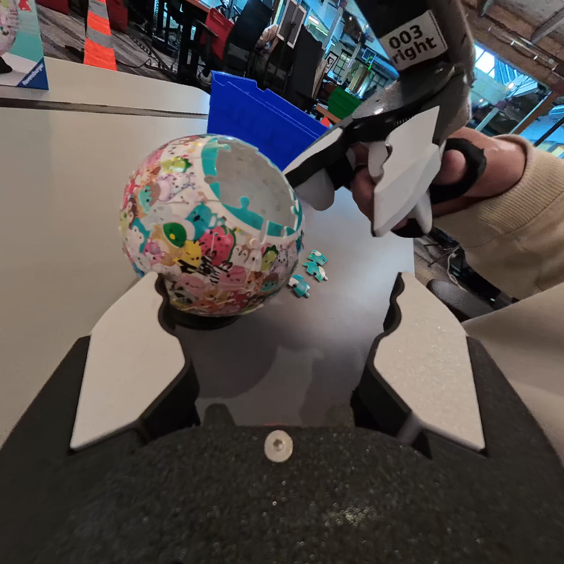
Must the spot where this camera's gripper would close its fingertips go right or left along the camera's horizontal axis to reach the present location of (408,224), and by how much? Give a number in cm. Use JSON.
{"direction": "right", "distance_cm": 12.5}

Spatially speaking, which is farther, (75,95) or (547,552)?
(75,95)

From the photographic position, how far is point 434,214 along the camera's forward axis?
232 millimetres

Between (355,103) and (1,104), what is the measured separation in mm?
1654

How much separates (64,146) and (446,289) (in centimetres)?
61.5

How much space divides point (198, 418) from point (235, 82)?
617 millimetres

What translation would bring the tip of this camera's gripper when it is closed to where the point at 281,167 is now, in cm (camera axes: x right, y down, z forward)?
(0.0, -22.3, 34.0)

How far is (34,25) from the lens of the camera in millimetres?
292

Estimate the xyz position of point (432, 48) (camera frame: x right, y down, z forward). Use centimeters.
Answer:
(10.3, -16.0, 16.2)

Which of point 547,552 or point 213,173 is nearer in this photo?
point 547,552

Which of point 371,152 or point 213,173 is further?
point 371,152

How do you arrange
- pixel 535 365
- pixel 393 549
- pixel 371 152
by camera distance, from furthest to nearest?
pixel 535 365
pixel 371 152
pixel 393 549

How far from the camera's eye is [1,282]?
0.522ft

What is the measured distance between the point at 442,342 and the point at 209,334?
6.65 inches

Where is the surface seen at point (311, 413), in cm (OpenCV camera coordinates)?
(2.4, 10.7, 19.4)

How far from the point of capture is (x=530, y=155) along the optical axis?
0.180m

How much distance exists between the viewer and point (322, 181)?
229 mm

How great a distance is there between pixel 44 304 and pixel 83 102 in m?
0.371

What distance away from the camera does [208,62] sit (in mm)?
2324

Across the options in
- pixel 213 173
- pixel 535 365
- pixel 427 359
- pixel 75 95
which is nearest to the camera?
pixel 427 359

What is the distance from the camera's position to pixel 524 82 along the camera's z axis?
192.55 inches

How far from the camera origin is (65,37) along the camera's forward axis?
90.00 inches

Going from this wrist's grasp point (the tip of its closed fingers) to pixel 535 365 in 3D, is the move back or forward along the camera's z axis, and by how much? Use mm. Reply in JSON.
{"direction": "forward", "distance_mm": 75}

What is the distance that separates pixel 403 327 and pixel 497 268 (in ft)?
0.839

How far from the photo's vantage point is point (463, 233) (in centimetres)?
23.5

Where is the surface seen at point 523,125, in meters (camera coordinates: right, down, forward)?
(5.008, -3.246, 4.910)

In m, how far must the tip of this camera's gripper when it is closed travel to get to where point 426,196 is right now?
0.105
